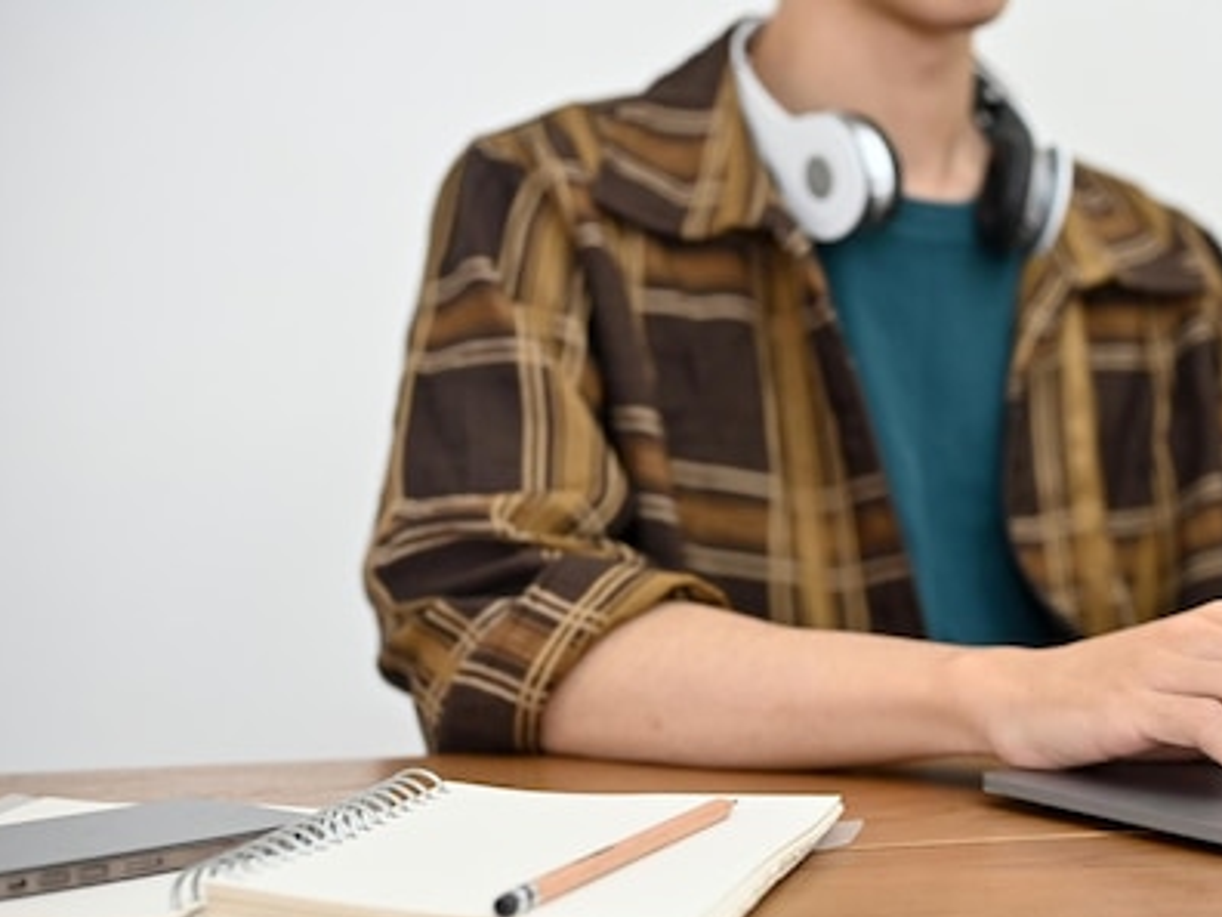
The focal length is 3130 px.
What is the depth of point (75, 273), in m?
1.864
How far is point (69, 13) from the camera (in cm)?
186.7
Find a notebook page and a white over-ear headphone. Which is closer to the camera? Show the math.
Notebook page: at (507, 850), depth ~ 98.7 cm
White over-ear headphone: at (868, 171), depth ~ 146.7 cm
Comparison: 98.7 < 146.7
Answer: notebook page
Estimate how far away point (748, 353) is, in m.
1.512
